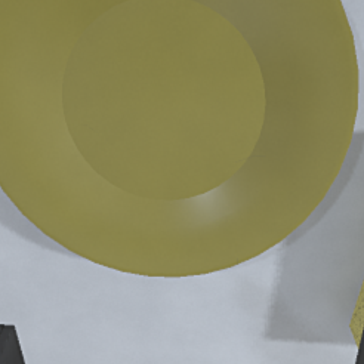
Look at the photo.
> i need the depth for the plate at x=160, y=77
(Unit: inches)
Somewhere near 7.8 in.
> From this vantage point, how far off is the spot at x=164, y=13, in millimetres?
189 mm.
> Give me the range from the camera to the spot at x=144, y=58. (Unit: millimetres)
Roughly 196 mm from the viewpoint.
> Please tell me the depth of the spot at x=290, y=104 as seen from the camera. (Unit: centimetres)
It's roughly 19.6 cm from the lens.
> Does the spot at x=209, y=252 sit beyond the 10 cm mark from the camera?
Yes.
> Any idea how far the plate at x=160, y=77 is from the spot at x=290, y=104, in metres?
That's roughly 0.054 m.
